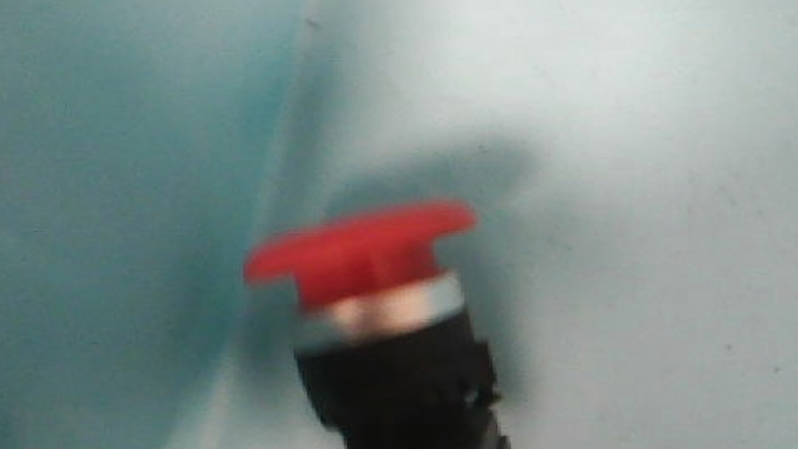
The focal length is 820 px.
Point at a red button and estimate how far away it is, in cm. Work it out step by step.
Location: (378, 251)
Edge pixels: (351, 215), (371, 291)
Apparent size = √((371 − 351)² + (291 − 215)²) = 79 px
Real size ≈ 1.2 cm
Depth = focal length × real size ÷ apparent size = 820 × 1.2 ÷ 79 = 12.5 cm
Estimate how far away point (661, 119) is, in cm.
17.2
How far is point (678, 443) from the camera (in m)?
0.174
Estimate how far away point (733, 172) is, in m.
0.171
